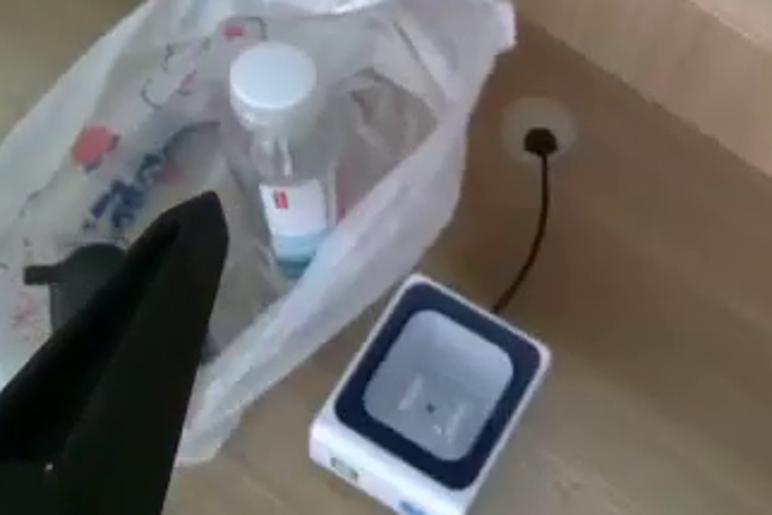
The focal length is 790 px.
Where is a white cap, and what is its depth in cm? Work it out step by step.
Location: (274, 85)
Edge pixels: (231, 85), (317, 85)
Apparent size = 317 - 231 = 86 px
Physical size ≈ 3.6 cm
Depth = focal length * physical size / apparent size = 790 * 3.6 / 86 = 33.1 cm
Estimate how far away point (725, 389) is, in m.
0.44
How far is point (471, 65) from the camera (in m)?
0.44
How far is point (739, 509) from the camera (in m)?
0.41
